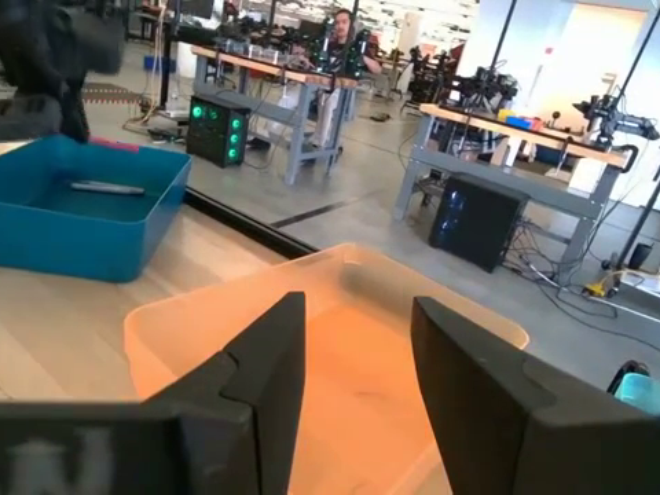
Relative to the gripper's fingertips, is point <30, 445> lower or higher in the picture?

Lower

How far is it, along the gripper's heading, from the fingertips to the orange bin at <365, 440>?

Approx. 5.9 in

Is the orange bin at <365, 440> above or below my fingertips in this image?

Below

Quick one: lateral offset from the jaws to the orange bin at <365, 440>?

1.0 in right

